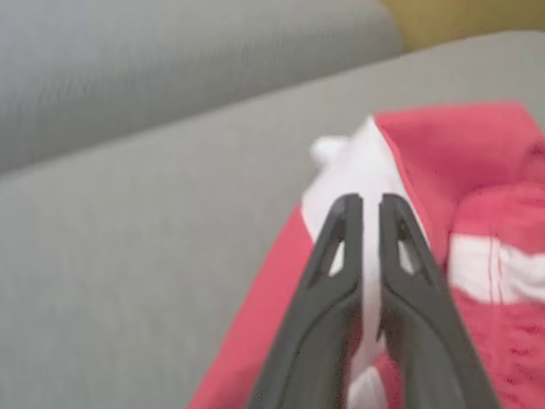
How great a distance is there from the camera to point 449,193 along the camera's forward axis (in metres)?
0.165

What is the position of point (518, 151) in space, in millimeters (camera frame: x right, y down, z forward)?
(87, -18, 167)

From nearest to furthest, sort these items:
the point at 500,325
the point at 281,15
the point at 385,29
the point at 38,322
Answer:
the point at 500,325 < the point at 38,322 < the point at 281,15 < the point at 385,29

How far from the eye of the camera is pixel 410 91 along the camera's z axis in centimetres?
36.0

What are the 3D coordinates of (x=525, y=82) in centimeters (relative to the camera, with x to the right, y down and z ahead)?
(21.1, -10.2, 38.7)

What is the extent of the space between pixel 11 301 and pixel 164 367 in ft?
0.218

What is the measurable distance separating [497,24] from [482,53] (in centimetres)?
23.4

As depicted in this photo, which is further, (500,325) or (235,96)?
(235,96)

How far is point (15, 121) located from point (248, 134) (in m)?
0.191

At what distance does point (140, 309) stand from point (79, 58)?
290 mm

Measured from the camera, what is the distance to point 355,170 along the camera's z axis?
6.19 inches

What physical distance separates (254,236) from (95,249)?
6.5cm

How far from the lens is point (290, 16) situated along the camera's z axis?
1.707 feet

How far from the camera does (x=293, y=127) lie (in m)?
0.314

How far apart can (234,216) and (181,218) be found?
23 mm

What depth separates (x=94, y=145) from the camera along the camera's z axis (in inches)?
16.78

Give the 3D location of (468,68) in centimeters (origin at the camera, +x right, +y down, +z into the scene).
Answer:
(16.7, -11.7, 40.5)

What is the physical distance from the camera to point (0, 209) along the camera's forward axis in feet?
0.823

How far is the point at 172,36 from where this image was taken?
45.8cm

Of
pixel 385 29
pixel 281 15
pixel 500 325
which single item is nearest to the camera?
pixel 500 325

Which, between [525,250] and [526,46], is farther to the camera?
[526,46]

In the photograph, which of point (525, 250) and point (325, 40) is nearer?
point (525, 250)

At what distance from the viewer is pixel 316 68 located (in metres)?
0.531
